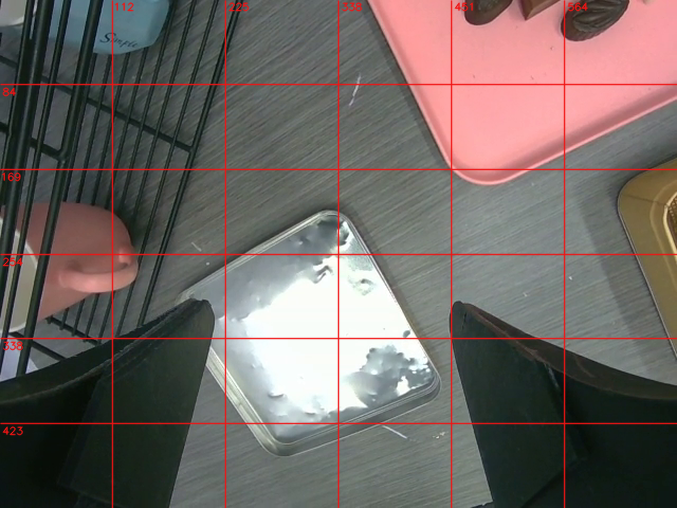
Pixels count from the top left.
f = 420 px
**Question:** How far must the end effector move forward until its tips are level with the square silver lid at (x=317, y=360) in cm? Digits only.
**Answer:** 8.4

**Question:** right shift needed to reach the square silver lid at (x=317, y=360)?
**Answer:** no

